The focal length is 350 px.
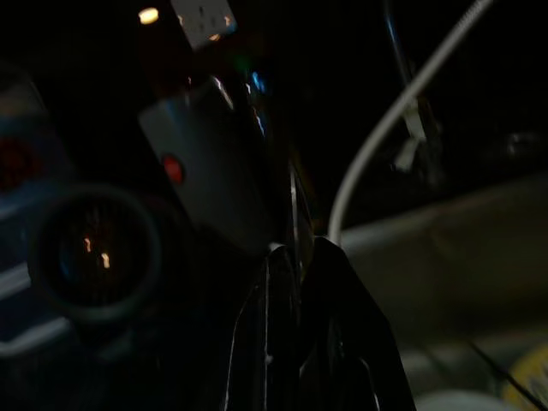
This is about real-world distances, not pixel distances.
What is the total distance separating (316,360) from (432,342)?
1.509ft

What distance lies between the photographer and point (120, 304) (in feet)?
1.113

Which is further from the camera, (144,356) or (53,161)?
(53,161)

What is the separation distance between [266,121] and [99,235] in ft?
0.871

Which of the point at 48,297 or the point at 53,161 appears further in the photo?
the point at 53,161

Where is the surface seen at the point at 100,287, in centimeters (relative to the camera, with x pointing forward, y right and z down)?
(34.6, -17.3, 9.2)

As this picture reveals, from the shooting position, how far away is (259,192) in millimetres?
496

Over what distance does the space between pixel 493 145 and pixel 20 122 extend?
2.204 ft

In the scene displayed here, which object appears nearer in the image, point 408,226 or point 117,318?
point 117,318

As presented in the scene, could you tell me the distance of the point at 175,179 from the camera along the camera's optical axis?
18.34 inches

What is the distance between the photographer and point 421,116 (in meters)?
0.423

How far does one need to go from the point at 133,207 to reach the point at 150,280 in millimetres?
74

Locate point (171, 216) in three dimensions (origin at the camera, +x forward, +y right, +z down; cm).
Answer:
(36.6, -10.7, 2.1)

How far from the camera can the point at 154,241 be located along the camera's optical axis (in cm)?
34.0

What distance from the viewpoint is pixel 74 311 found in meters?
0.339

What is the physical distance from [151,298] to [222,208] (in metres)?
0.164

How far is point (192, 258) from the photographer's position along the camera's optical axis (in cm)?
37.3

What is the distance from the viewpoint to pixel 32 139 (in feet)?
1.676

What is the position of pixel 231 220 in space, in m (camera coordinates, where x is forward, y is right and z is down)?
(0.476, -0.056, 0.033)

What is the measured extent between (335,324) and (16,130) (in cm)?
58.9

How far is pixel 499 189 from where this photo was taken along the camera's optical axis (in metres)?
0.414
